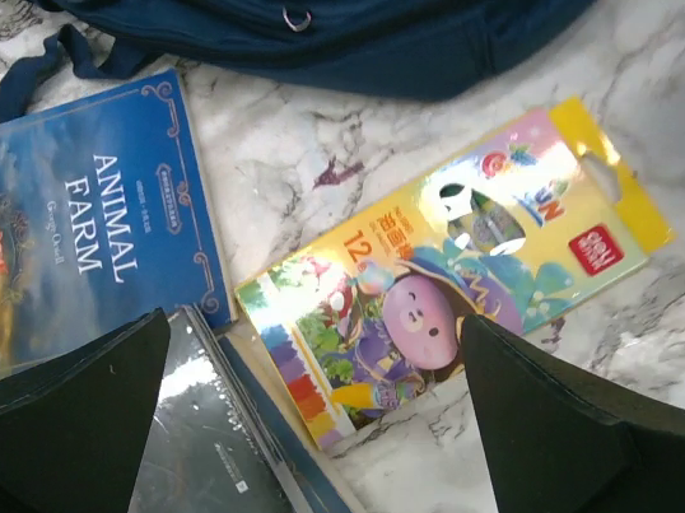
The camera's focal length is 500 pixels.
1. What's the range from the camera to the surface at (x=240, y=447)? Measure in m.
Approximately 0.214 m.
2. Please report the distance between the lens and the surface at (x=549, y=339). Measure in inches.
Approximately 9.4 in.
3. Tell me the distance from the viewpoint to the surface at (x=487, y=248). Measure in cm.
Approximately 23.0 cm.
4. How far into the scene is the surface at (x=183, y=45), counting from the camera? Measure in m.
Approximately 0.231 m.
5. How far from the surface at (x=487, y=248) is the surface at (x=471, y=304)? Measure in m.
Approximately 0.027 m.
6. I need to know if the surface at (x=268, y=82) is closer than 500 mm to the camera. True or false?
True.
